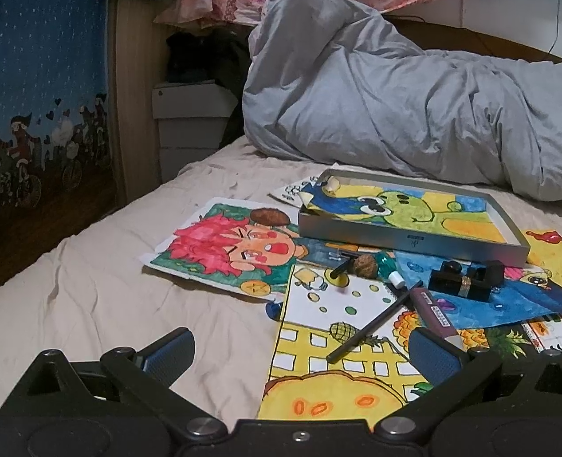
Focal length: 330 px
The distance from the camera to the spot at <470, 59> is 100.1 cm.
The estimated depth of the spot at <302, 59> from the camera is 89.1 cm.
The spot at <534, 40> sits 101.3 cm from the camera.
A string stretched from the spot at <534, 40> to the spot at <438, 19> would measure 48.6 cm.
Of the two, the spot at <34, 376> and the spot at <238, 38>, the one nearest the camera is the spot at <34, 376>.
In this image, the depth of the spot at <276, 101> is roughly 86.6 cm.
